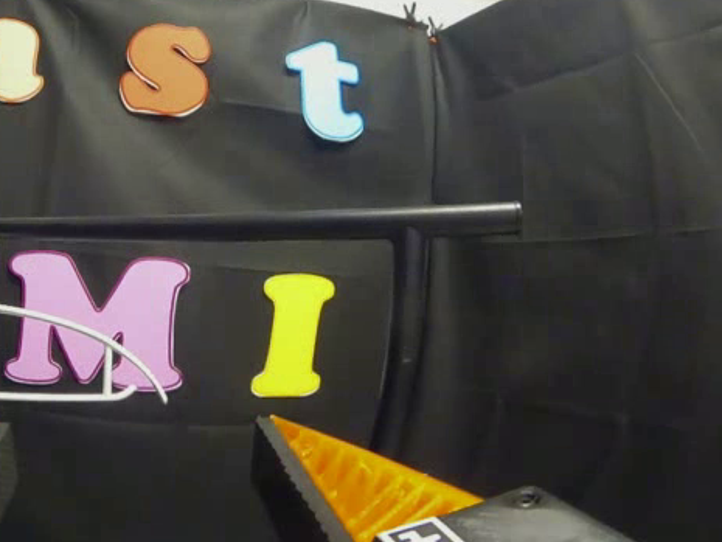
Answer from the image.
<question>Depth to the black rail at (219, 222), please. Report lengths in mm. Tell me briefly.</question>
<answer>In camera coordinates, the black rail at (219, 222) has a depth of 285 mm.</answer>
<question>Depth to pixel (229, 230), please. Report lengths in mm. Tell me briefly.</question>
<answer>In camera coordinates, pixel (229, 230) has a depth of 286 mm.</answer>
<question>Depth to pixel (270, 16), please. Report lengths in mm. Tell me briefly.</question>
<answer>In camera coordinates, pixel (270, 16) has a depth of 1121 mm.</answer>
